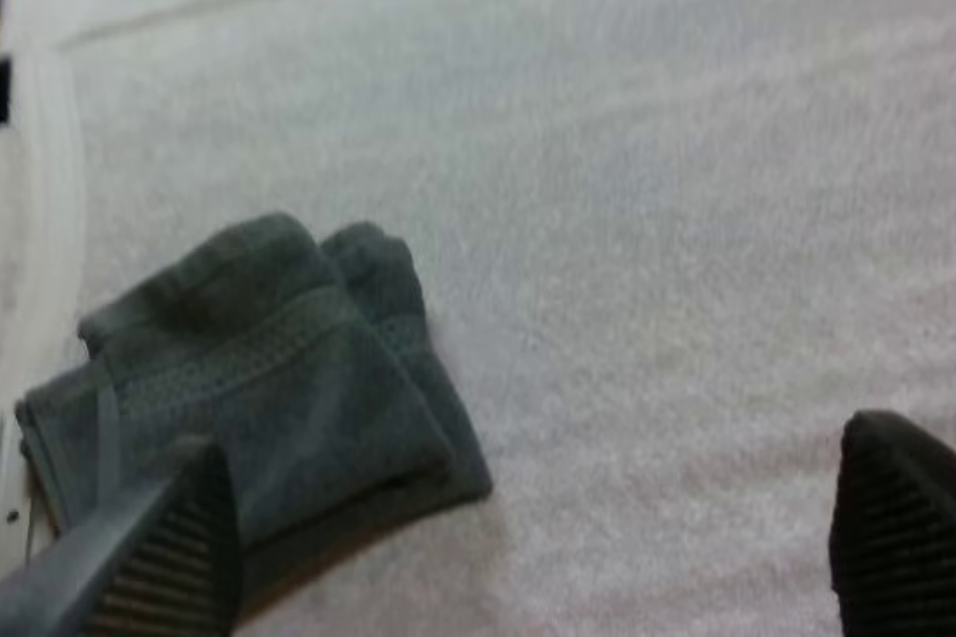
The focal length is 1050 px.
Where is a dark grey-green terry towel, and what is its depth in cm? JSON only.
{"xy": [278, 346], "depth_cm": 46.0}
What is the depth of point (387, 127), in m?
0.612
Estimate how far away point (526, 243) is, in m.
0.542
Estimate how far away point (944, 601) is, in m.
0.080
